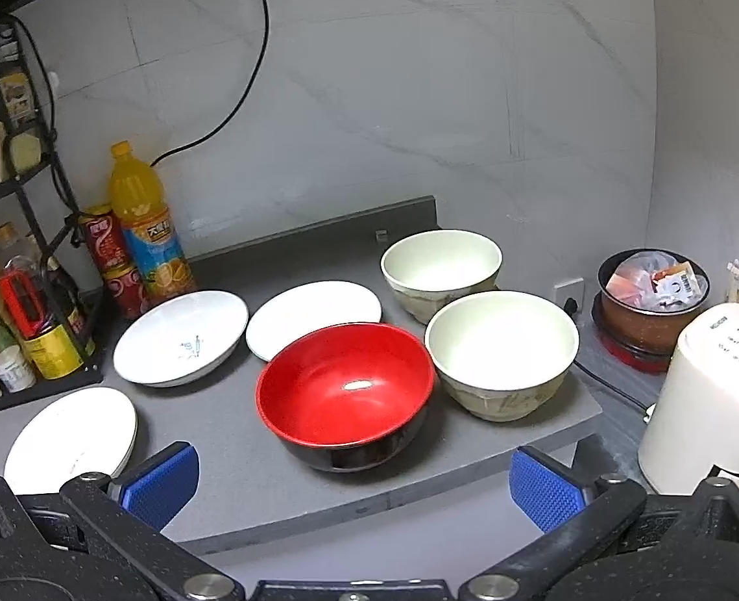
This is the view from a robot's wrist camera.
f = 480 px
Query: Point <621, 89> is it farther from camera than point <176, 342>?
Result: yes
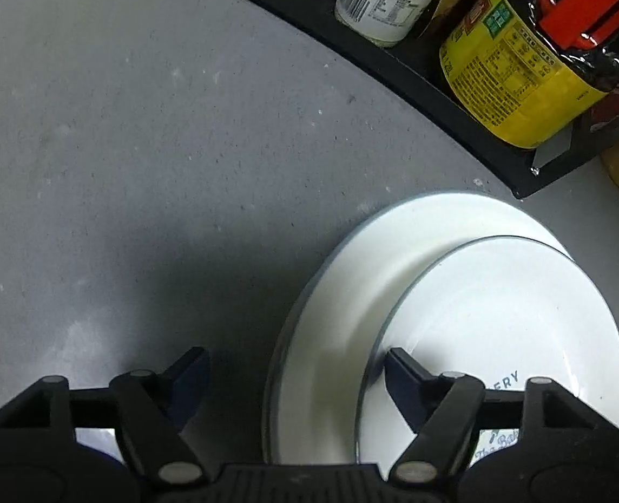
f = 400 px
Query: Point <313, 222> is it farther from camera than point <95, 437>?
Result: yes
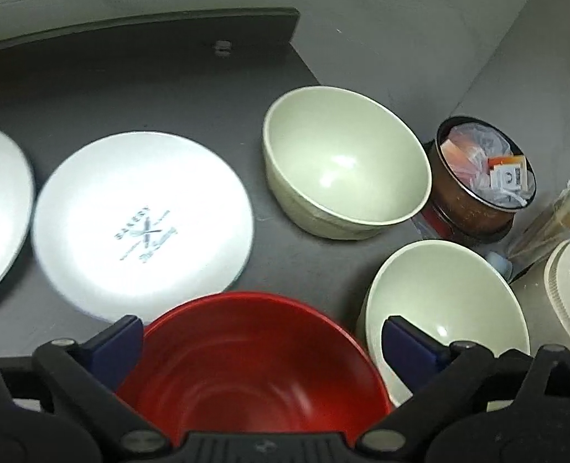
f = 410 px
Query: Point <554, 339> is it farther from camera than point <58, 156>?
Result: yes
